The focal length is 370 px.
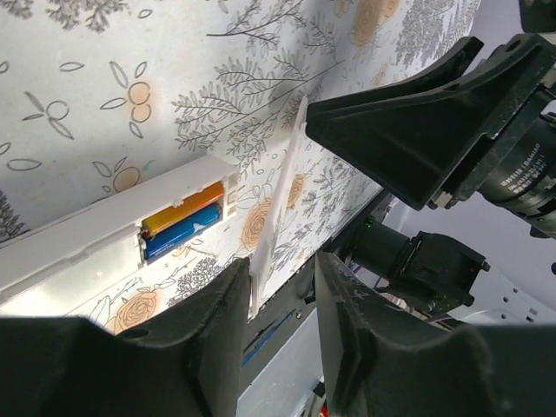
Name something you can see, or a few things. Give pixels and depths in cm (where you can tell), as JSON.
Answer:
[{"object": "orange battery", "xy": [181, 208], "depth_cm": 16.4}, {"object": "blue battery", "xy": [181, 234], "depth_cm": 17.0}, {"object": "cover", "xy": [281, 191]}]

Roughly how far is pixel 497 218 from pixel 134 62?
0.727 metres

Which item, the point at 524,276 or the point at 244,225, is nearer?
the point at 244,225

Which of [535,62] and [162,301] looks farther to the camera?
[162,301]

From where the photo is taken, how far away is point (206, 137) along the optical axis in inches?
7.48

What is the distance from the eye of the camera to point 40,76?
0.117m

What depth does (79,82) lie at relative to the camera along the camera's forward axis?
0.127 meters

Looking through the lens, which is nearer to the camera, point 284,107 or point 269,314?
point 284,107

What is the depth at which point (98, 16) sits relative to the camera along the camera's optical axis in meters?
0.123

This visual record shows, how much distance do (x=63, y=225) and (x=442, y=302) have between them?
0.388 metres

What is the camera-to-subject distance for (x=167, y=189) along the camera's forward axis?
16.4 centimetres

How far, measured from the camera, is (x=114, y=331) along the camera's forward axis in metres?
0.197

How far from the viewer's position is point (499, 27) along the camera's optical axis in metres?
0.540

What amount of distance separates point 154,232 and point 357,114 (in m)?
0.123

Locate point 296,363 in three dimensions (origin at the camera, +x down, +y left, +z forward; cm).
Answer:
(23.1, -2.8, 55.2)

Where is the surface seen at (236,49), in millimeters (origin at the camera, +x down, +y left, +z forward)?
(-76, 20, 180)

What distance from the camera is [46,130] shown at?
12.6 centimetres

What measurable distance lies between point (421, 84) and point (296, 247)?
181mm
